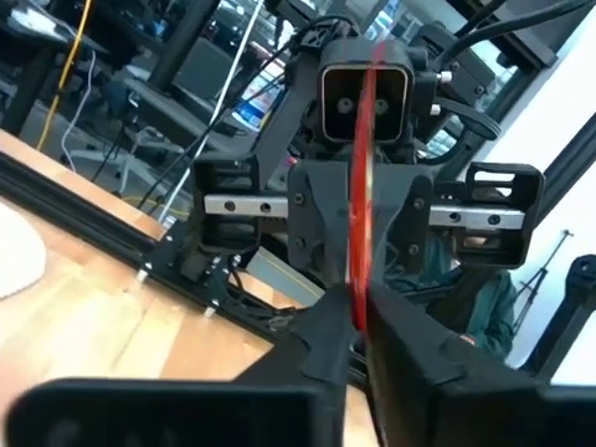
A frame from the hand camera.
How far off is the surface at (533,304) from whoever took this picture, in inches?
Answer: 114.4 in
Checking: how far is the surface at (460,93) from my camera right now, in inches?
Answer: 10.7 in
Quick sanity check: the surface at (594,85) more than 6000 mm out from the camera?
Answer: No
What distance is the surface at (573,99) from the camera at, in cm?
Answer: 267.6 cm
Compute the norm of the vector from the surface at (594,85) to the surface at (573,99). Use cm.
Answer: 14.1 cm
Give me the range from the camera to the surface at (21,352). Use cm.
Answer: 36.5 cm
